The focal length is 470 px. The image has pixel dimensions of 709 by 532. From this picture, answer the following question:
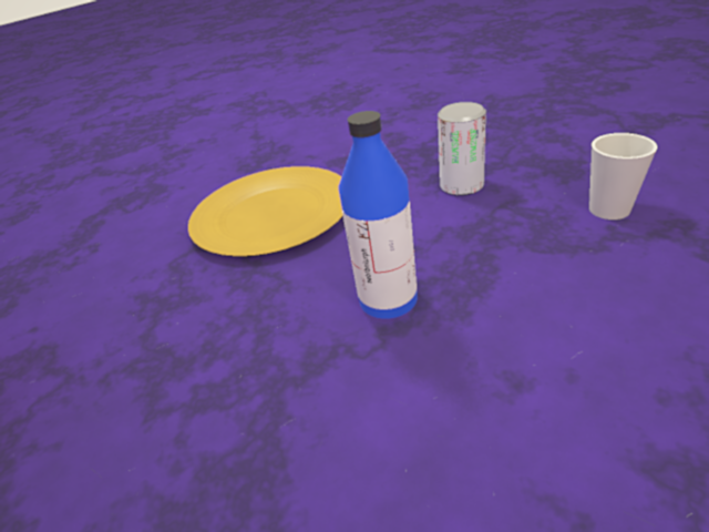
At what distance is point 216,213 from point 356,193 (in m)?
0.393

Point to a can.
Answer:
[462,147]

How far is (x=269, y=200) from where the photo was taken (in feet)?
2.564

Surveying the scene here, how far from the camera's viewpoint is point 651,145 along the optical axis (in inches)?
22.44

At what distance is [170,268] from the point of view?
2.203 ft

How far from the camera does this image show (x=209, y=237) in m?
0.698

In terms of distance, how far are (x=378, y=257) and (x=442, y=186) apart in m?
0.294

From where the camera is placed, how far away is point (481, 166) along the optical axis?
0.690m

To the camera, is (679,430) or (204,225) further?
(204,225)

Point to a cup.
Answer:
[618,173]

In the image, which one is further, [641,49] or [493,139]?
[641,49]

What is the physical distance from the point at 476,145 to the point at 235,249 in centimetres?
37.1

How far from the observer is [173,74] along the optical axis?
5.185 ft

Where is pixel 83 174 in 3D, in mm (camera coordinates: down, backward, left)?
(-195, -998, 577)

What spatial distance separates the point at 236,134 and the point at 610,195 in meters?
0.777

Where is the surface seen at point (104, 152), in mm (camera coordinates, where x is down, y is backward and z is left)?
(-263, -1086, 579)

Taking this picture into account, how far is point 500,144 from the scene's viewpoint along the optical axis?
82.8 centimetres

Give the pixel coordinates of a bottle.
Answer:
(378, 222)

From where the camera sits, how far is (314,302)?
570 mm

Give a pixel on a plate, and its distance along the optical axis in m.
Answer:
(267, 211), 0.753 m

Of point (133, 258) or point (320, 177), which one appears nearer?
point (133, 258)
